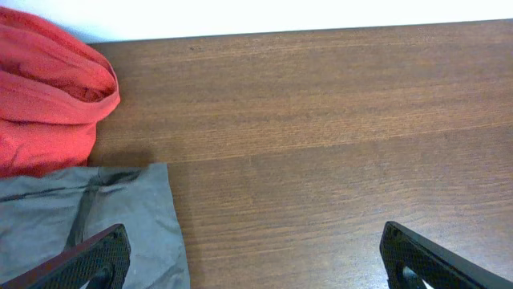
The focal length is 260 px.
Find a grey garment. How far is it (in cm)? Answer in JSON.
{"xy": [123, 195], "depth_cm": 23.0}
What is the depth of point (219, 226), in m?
0.276
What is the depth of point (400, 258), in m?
0.084
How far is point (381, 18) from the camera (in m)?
0.323
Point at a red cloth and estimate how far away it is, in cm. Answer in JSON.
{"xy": [59, 95], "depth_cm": 24.9}
